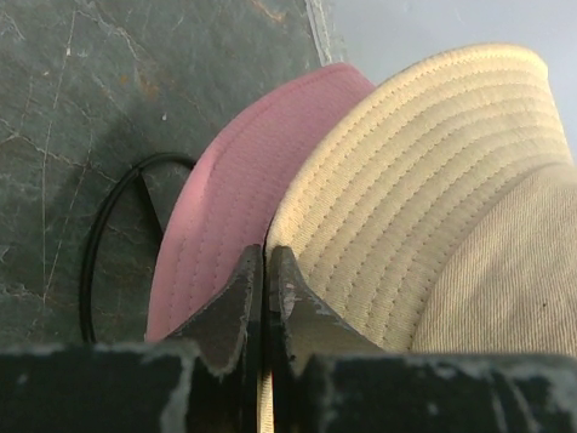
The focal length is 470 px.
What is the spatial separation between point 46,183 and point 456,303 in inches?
6.45

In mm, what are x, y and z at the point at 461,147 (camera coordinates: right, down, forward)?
(64, -26, 177)

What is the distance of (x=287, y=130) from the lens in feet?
0.594

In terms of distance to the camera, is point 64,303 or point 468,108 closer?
point 468,108

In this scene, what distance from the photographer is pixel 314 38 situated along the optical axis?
1.653 ft

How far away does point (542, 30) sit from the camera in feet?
1.493

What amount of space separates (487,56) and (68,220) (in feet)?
0.623

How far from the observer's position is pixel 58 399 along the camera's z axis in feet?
0.104

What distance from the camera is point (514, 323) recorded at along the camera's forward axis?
0.144 m

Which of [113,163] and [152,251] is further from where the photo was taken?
[152,251]

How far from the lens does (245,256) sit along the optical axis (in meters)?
0.135

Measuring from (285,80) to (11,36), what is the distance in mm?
283

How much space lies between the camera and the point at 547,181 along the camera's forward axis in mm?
175

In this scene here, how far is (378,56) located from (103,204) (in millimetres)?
388

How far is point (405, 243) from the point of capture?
0.525 feet

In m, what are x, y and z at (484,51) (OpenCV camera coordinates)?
(0.079, -0.066, 0.189)

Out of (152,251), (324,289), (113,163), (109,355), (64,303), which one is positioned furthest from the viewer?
(152,251)

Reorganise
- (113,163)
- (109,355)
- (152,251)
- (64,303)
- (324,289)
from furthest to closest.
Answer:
(152,251)
(113,163)
(64,303)
(324,289)
(109,355)

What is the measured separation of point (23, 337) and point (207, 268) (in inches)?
3.62

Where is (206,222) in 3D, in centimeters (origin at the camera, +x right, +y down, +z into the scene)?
(-2.8, 0.2, 15.9)

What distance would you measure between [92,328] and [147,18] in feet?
0.529

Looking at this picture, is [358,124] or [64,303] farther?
[64,303]

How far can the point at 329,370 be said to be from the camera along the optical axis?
3.3cm
